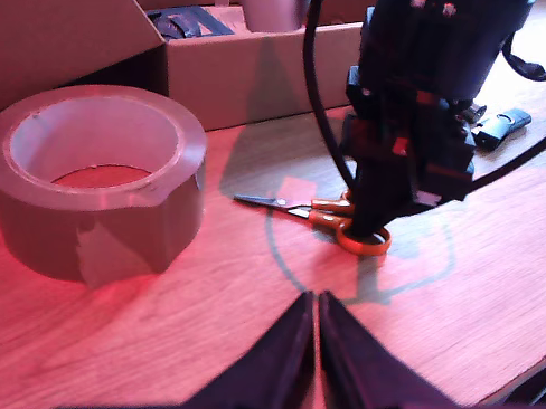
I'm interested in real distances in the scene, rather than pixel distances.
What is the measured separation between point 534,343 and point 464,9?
173mm

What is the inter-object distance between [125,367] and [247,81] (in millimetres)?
201

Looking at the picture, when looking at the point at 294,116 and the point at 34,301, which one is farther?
the point at 294,116

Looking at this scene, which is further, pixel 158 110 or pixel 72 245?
pixel 158 110

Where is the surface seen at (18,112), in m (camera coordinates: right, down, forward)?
(-0.130, -0.048, 0.270)

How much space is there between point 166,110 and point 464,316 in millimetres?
198

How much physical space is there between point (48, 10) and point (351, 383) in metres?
0.256

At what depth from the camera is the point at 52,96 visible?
0.283m

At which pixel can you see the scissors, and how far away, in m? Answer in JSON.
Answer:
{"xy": [352, 228], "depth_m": 0.283}

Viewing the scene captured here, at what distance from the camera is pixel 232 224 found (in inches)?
11.59

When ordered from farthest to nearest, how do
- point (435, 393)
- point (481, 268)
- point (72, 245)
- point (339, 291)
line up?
point (481, 268) > point (339, 291) > point (72, 245) > point (435, 393)

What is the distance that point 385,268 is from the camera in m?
0.281

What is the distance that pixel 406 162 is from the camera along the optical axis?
0.220 m

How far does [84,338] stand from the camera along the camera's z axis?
232 mm

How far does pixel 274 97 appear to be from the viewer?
36.5cm

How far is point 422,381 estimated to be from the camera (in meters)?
0.086

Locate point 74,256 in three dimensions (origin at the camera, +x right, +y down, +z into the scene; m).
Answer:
(-0.091, 0.024, 0.240)

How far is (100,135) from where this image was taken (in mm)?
302

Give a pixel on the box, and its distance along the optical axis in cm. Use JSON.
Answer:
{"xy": [259, 69], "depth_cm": 34.1}
